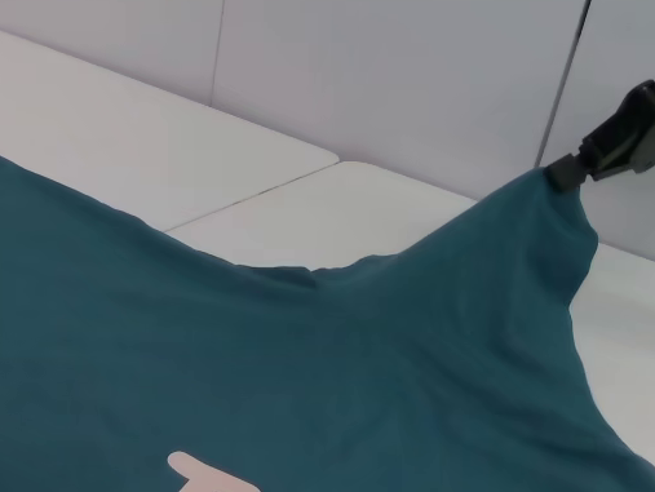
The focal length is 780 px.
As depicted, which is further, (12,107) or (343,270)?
(12,107)

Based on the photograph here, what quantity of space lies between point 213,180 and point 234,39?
261mm

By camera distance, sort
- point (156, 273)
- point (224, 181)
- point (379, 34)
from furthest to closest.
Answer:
point (379, 34)
point (224, 181)
point (156, 273)

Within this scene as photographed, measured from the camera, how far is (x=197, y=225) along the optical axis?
612 millimetres

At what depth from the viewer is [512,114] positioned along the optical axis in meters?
0.777

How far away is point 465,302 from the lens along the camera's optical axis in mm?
525

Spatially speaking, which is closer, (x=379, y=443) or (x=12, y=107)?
(x=379, y=443)

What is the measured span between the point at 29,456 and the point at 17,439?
1.2 cm

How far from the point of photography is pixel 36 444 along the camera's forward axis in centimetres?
35.2

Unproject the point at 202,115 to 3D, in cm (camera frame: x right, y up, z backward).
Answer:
(-14.3, 15.0, -89.3)

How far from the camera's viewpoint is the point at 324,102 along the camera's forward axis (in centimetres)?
87.1

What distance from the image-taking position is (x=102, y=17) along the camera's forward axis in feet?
3.214

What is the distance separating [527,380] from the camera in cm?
48.7

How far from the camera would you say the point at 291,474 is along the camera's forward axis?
370mm

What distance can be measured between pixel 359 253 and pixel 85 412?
0.296 m

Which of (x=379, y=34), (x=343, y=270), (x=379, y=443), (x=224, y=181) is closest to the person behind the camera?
(x=379, y=443)

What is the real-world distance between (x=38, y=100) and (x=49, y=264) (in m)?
0.376

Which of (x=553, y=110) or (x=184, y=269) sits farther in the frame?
(x=553, y=110)

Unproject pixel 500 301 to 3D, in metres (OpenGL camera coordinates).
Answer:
(0.115, -0.037, -0.529)

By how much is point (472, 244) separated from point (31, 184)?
1.104 ft

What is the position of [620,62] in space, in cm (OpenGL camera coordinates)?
(26.2, 16.5, -72.1)

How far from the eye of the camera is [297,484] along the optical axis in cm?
36.4

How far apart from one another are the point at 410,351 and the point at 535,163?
362 mm
